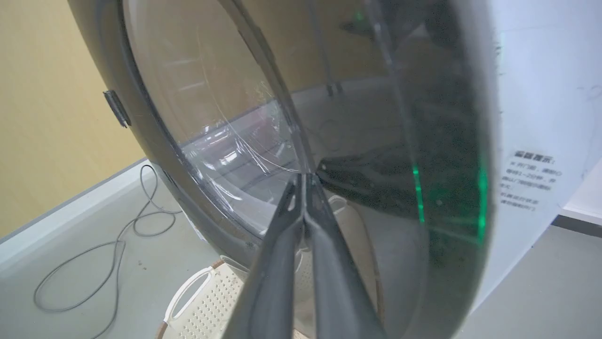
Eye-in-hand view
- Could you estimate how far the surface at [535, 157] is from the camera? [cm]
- Its depth is about 14.7 cm.
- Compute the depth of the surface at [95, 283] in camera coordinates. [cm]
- It's about 64.1 cm away.
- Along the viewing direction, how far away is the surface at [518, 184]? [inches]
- 6.4 in.
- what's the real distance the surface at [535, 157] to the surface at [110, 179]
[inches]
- Roughly 48.4 in in a straight line.
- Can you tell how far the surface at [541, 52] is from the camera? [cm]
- Somewhere near 11.8 cm.
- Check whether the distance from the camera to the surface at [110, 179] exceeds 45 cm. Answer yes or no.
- yes
